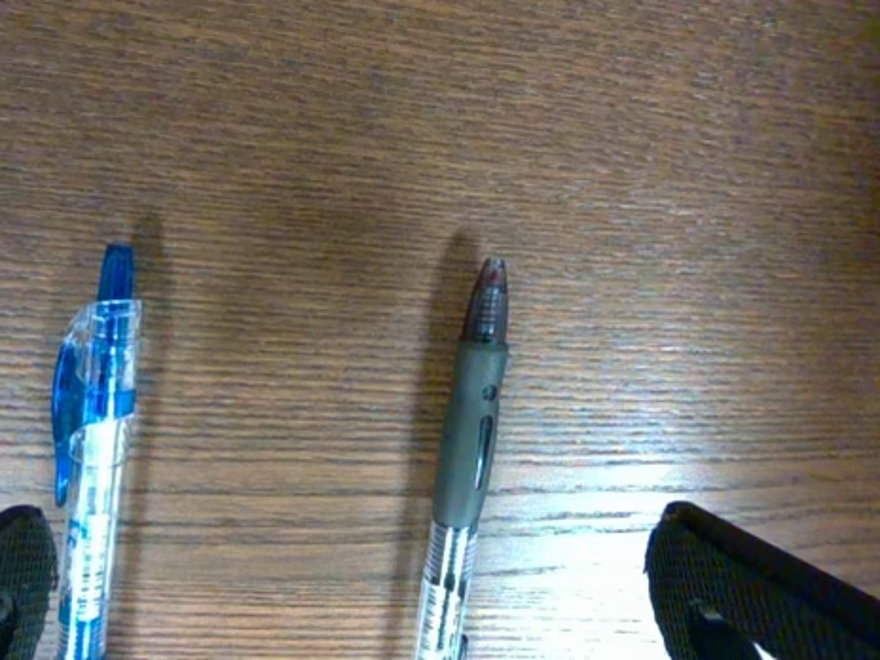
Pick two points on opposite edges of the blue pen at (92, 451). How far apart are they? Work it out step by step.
Actual size ≈ 1.4 cm
Endpoints: (56, 449), (126, 454)
Apparent size = sqrt((126 - 56)^2 + (454 - 449)^2) = 70 px
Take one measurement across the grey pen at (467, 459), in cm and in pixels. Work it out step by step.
Actual size ≈ 1.1 cm
Endpoints: (438, 456), (491, 463)
Apparent size = sqrt((491 - 438)^2 + (463 - 456)^2) = 53 px
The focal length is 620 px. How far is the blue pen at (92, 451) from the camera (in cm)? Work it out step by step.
Distance from the camera = focal length * actual size / apparent size = 620 * 1.4 / 70 = 12.4 cm
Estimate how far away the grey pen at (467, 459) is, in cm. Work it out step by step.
Distance from the camera = focal length * actual size / apparent size = 620 * 1.1 / 53 = 12.9 cm
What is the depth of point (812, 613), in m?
0.06
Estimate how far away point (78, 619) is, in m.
0.12
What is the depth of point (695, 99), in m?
0.13
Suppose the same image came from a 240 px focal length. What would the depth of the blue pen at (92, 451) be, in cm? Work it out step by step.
Distance from the camera = focal length * actual size / apparent size = 240 * 1.4 / 70 = 4.8 cm
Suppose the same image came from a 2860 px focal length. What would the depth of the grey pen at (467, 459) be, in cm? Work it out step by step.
Distance from the camera = focal length * actual size / apparent size = 2860 * 1.1 / 53 = 59.4 cm
